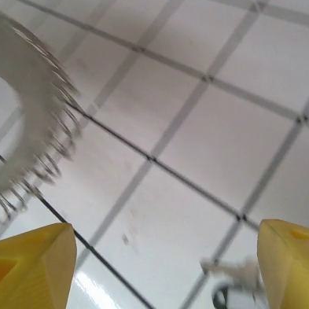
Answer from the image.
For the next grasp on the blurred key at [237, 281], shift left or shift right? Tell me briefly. Right, I think.
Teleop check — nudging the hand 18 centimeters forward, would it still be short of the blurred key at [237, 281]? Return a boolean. False
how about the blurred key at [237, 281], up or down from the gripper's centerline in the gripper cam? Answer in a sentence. The gripper should go down.
